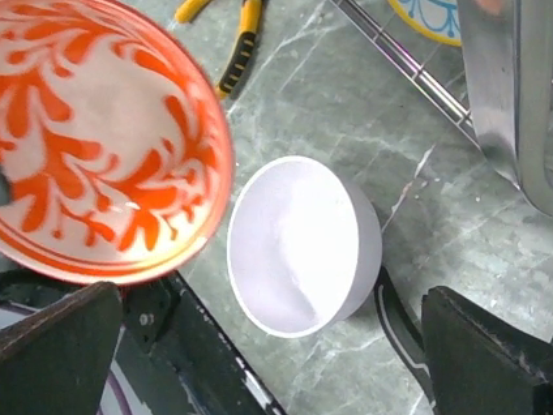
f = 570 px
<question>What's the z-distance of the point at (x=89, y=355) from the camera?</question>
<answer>12.7 cm</answer>
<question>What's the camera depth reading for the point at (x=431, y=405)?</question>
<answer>31.2 cm</answer>
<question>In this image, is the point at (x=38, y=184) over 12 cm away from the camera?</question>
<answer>yes</answer>
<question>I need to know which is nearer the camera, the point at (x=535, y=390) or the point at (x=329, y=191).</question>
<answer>the point at (x=535, y=390)</answer>
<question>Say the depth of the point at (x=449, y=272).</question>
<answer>32.7 cm</answer>
